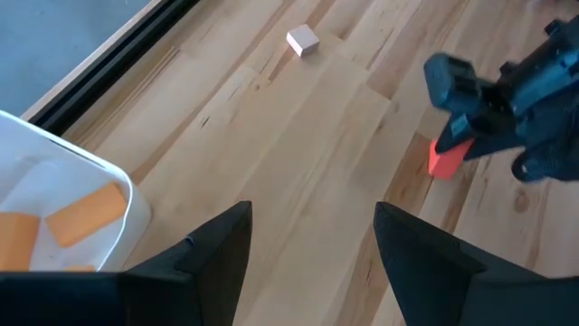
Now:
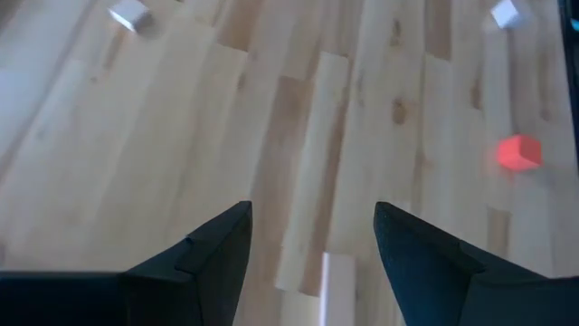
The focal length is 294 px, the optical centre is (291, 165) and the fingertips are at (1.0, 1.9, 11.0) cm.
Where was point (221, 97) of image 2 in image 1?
[359, 135]
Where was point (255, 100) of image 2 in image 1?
[389, 146]
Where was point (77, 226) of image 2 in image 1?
[211, 213]
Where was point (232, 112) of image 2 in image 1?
[366, 152]
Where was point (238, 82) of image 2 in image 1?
[378, 126]
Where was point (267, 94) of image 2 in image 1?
[400, 145]
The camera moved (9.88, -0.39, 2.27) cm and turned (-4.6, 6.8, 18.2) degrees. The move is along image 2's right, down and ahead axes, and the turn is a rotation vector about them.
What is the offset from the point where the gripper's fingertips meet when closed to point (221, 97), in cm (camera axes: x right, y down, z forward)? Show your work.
Match in image 1: (359, 135)
Lens distortion: small
With the camera's turn undone = (359, 135) rotated by (4.6, -6.8, -18.2) degrees = (308, 98)
Disparity in x = 308 − 221 = 87 px
Pixels from centre = 308 − 291 = 17 px
Depth = (focal length × move right − pixels from centre × move ahead) ÷ disparity = (294 × 9.88 − 17 × 2.27) ÷ 87 = (2904.72 − 38.59) ÷ 87 = 2866.13 ÷ 87 = 32.9 cm
Right of the camera = (x − centre x) × depth ÷ focal length = (221 − 291) × 32.9 ÷ 294 = -7.8 cm
Down from the camera = (y − centre y) × depth ÷ focal length = (97 − 165) × 32.9 ÷ 294 = -7.6 cm
Offset = (right, down, depth) − fingertips = (-7.8, -7.6, 32.9) − (1.0, 1.9, 11.0) = (-8.8, -9.5, 21.9) cm
Would closing now pinch that exact spot? no
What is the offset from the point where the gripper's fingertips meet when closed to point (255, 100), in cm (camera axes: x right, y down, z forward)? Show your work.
Match in image 1: (389, 146)
Lens distortion: small
With the camera's turn undone = (389, 146) rotated by (4.6, -6.8, -18.2) degrees = (339, 100)
Disparity in x = 339 − 255 = 84 px
Pixels from centre = 339 − 291 = 48 px
Depth = (focal length × move right − pixels from centre × move ahead) ÷ disparity = (294 × 9.88 − 48 × 2.27) ÷ 84 = (2904.72 − 108.96) ÷ 84 = 2795.76 ÷ 84 = 33.3 cm
Right of the camera = (x − centre x) × depth ÷ focal length = (255 − 291) × 33.3 ÷ 294 = -4.1 cm
Down from the camera = (y − centre y) × depth ÷ focal length = (100 − 165) × 33.3 ÷ 294 = -7.4 cm
Offset = (right, down, depth) − fingertips = (-4.1, -7.4, 33.3) − (1.0, 1.9, 11.0) = (-5.1, -9.3, 22.3) cm
Would closing now pinch that exact spot? no
